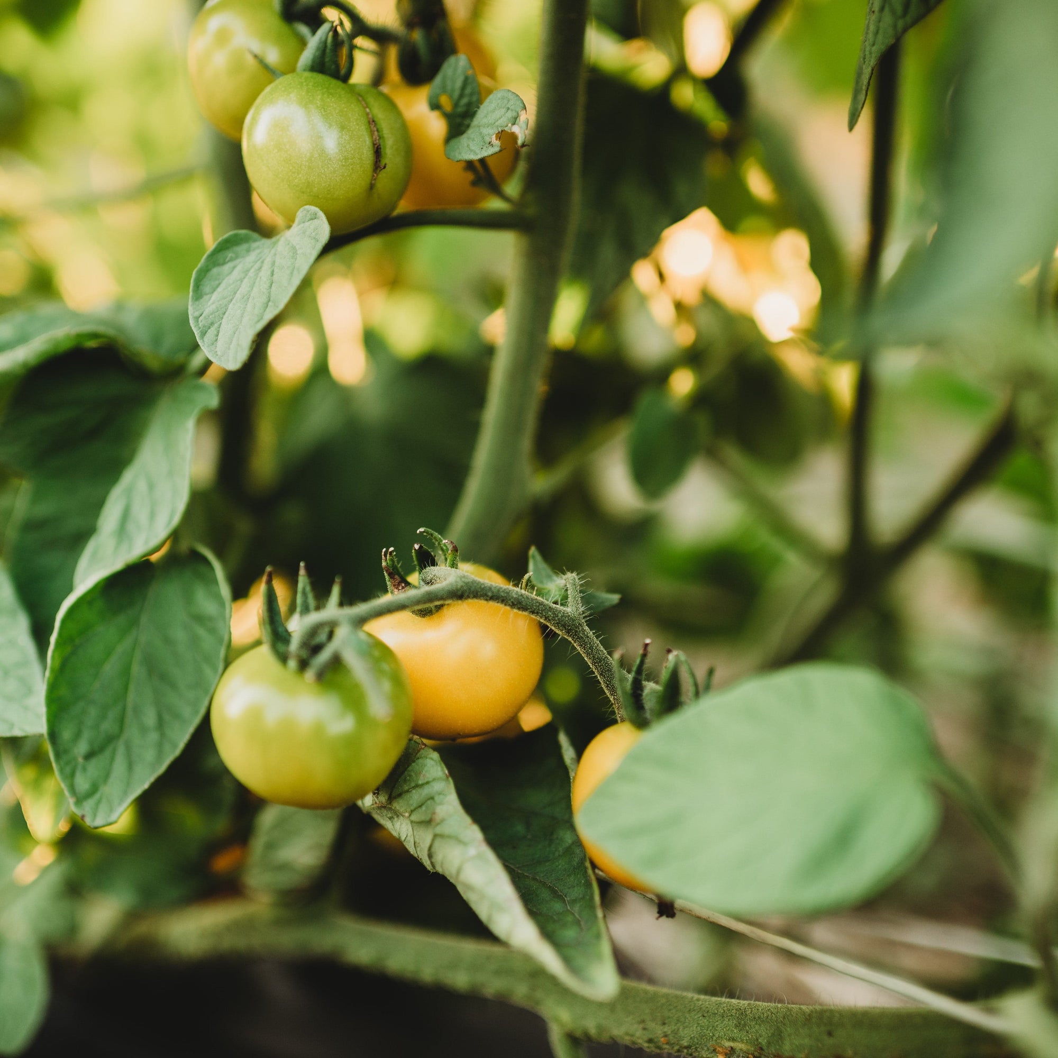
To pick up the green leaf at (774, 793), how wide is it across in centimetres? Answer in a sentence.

It measures about 4.2cm.

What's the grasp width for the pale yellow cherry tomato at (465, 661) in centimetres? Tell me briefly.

Around 3.9cm across.

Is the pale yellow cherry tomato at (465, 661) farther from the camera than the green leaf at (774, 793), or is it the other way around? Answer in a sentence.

The pale yellow cherry tomato is further.

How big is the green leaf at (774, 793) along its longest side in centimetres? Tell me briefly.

Looks like 6.4cm.

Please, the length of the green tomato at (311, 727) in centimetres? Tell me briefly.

Somewhere around 3.9cm.

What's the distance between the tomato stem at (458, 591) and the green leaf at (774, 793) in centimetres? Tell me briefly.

Roughly 7.8cm.

